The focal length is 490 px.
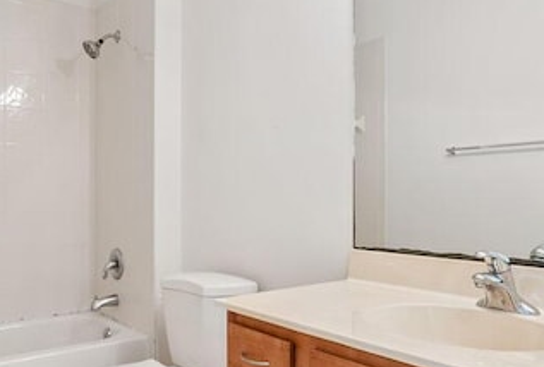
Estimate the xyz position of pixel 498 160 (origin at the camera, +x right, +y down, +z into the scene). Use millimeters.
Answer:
(588, -57, 1284)

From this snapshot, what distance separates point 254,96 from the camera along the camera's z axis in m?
2.00

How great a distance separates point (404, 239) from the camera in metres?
1.48

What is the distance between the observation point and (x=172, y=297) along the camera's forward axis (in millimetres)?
1956

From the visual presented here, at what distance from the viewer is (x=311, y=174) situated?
1748mm

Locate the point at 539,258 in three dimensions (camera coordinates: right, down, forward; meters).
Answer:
(0.65, 0.18, 1.18)

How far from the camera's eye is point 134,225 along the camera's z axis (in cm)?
249

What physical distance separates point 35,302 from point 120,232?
2.16ft

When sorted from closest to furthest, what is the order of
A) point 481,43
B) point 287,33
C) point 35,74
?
point 481,43
point 287,33
point 35,74

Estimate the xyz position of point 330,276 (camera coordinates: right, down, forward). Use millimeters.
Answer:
(199, 324, 1666)

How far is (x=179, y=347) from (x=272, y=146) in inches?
34.7

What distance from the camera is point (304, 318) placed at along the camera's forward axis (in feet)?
3.55

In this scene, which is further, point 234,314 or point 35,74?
point 35,74

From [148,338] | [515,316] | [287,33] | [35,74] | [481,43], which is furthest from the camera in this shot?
[35,74]

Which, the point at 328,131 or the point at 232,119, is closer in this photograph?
the point at 328,131

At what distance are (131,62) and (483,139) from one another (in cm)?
190

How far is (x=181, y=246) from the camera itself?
7.85ft

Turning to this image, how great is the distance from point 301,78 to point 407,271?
796mm

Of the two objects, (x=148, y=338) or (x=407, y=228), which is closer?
(x=407, y=228)

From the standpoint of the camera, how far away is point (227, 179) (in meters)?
2.13

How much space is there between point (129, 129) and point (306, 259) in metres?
1.32

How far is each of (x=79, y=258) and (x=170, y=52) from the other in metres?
1.34

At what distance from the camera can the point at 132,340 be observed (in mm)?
2312
